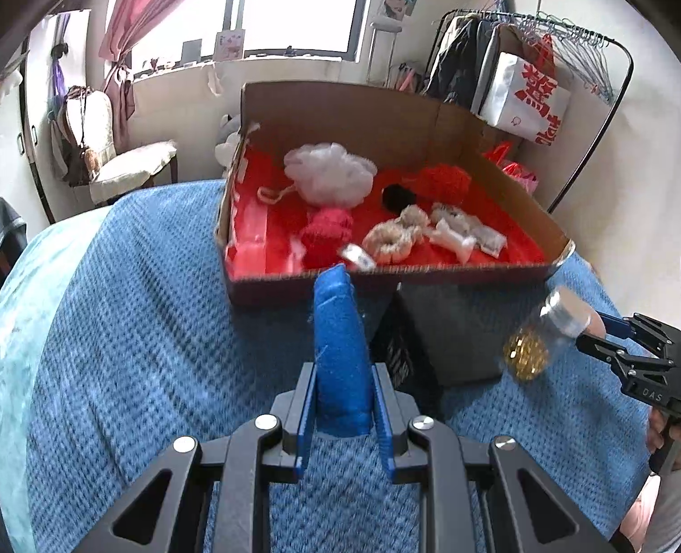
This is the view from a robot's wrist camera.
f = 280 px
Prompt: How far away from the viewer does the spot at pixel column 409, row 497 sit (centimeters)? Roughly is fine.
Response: approximately 12 centimeters

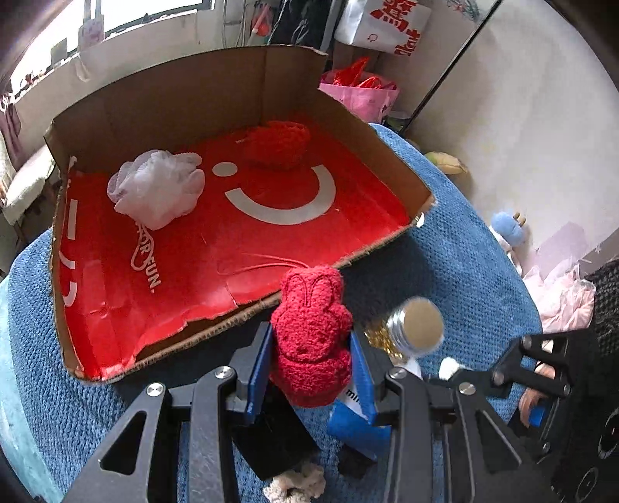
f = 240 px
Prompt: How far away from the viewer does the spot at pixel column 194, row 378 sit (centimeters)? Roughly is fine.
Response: approximately 16 centimeters

